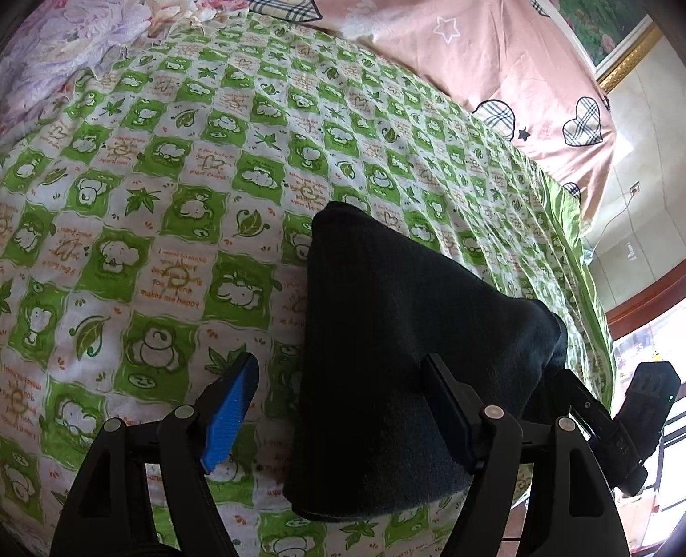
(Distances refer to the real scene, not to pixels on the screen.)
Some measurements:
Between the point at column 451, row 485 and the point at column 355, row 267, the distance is 118 mm.
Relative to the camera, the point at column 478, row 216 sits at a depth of 373 mm.
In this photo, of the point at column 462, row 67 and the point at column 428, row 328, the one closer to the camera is the point at column 428, row 328.
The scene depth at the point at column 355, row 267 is 130 mm.
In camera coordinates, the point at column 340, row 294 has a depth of 126 mm.
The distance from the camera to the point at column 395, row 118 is 351 mm.
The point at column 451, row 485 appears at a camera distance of 95 mm.
